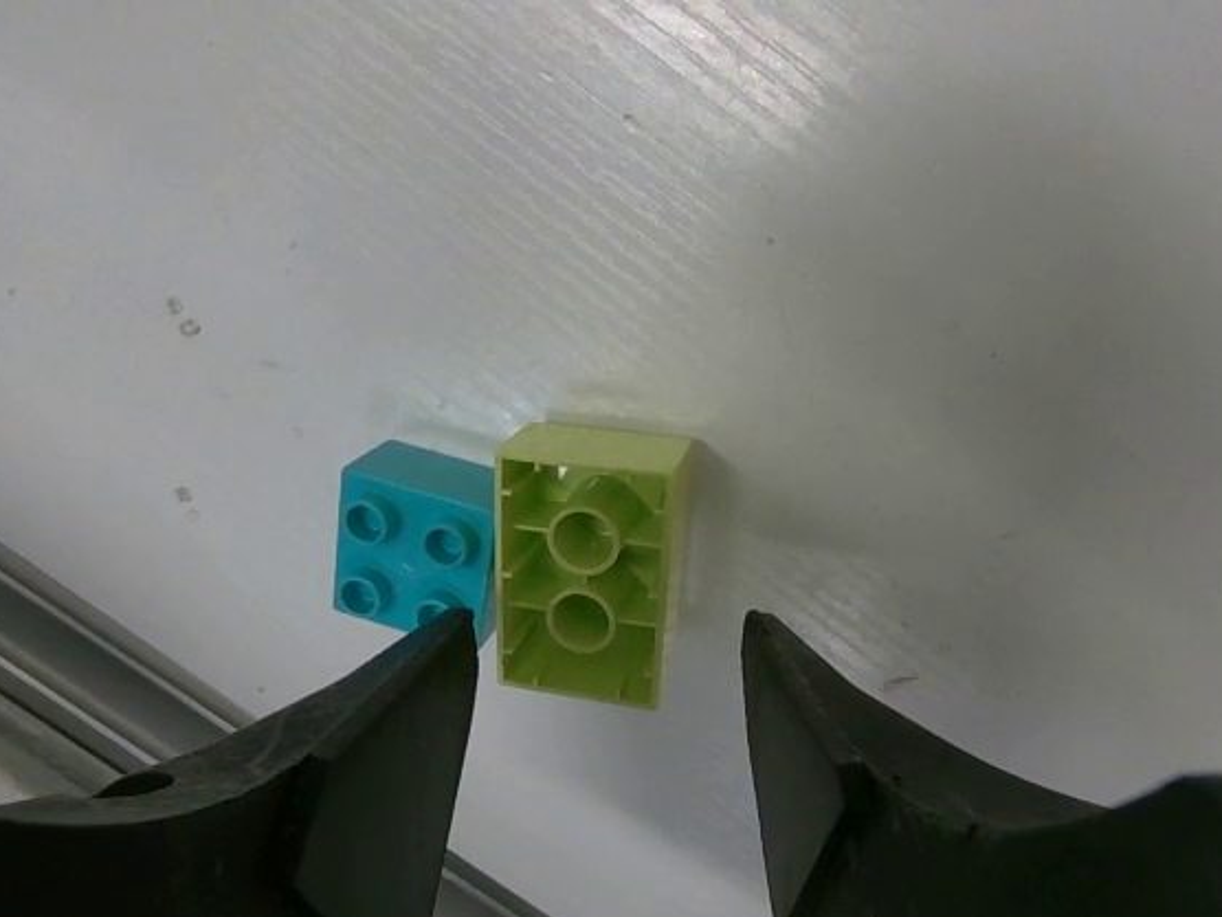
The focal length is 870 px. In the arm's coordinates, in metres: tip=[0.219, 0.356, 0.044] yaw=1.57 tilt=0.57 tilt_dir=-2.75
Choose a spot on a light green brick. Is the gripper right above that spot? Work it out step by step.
Light green brick: pixel (592, 500)
Where the gripper would land: (614, 617)
Gap right in the picture ≈ -0.004 m
Gap up in the picture ≈ 0.021 m
Picture right, in the arm's axes = (cos(yaw), sin(yaw)) = (cos(1.57), sin(1.57)) = (0.001, 1.000)
Picture up, in the arm's axes = (-sin(yaw), cos(yaw)) = (-1.000, 0.001)
Move = gap right · picture right + gap up · picture up = -0.004 · (0.001, 1.000) + 0.021 · (-1.000, 0.001) = (-0.021, -0.004) m
Target = tip + move = (0.219, 0.356) + (-0.021, -0.004) = (0.198, 0.352) m
Distance to move = √((-0.021)² + (-0.004)²) = 0.021 m
Lined up (within 0.02 m)? 0.021 ≥ 0.02, so no
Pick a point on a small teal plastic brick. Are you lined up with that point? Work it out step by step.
Small teal plastic brick: pixel (416, 506)
Where the gripper would land: (614, 617)
Gap right in the picture ≈ -0.038 m
Gap up in the picture ≈ 0.017 m
Picture right, in the arm's axes = (cos(yaw), sin(yaw)) = (cos(1.57), sin(1.57)) = (0.001, 1.000)
Picture up, in the arm's axes = (-sin(yaw), cos(yaw)) = (-1.000, 0.001)
Move = gap right · picture right + gap up · picture up = -0.038 · (0.001, 1.000) + 0.017 · (-1.000, 0.001) = (-0.017, -0.038) m
Target = tip + move = (0.219, 0.356) + (-0.017, -0.038) = (0.202, 0.318) m
Distance to move = √((-0.017)² + (-0.038)²) = 0.042 m
Lined up (within 0.02 m)? 0.042 ≥ 0.02, so no
